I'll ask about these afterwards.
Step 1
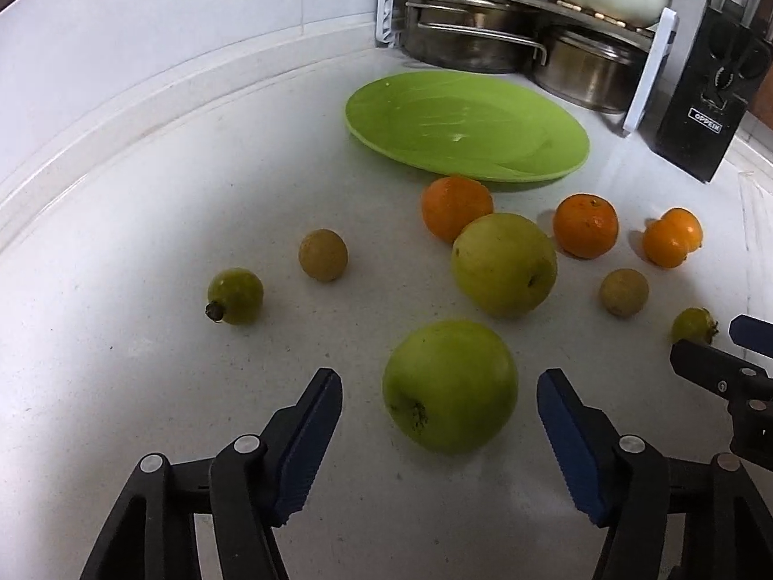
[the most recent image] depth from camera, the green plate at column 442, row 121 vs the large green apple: farther
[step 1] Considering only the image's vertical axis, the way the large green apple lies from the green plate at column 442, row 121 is down.
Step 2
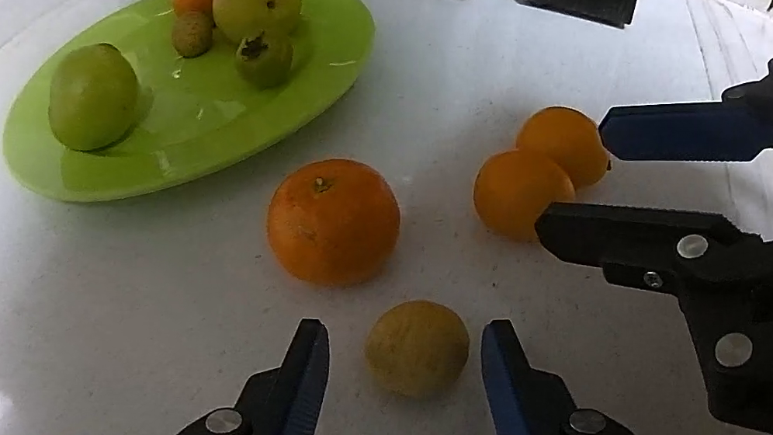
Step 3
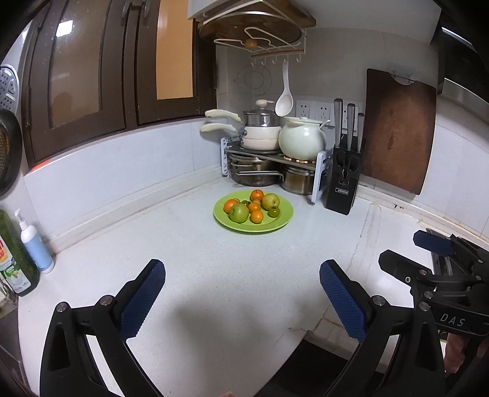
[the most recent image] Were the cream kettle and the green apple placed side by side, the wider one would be the cream kettle.
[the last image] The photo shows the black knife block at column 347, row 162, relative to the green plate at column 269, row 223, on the right.
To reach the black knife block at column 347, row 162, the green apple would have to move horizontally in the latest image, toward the right.
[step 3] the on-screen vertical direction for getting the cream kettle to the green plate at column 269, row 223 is down
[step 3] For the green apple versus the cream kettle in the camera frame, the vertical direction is down.
